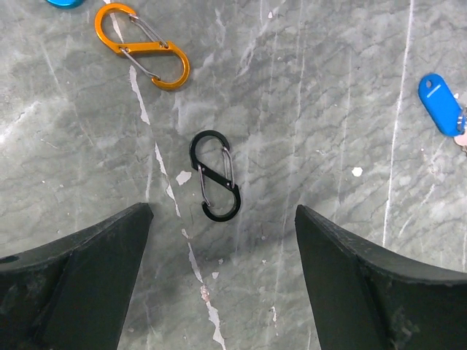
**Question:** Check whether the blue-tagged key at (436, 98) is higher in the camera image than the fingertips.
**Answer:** Yes

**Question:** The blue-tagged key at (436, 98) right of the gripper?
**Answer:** Yes

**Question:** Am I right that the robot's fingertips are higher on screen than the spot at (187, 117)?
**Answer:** No

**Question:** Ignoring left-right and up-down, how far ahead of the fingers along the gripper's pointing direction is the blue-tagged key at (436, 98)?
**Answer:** 8.7 centimetres

